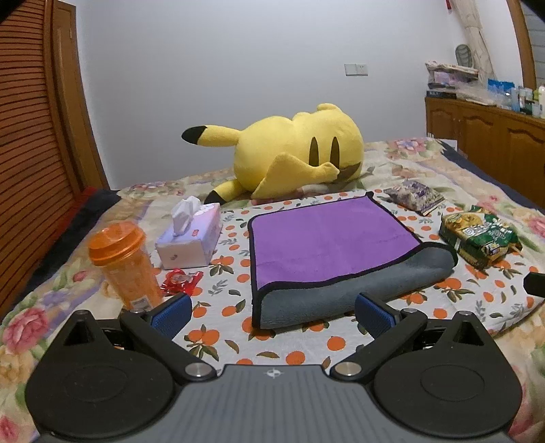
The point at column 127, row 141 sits 156 cm from the camera.
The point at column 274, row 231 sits 50 cm from the camera.
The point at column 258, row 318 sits 28 cm from the camera.
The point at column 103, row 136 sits 151 cm from the camera.
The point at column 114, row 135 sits 152 cm from the camera.
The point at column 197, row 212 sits 50 cm from the camera.
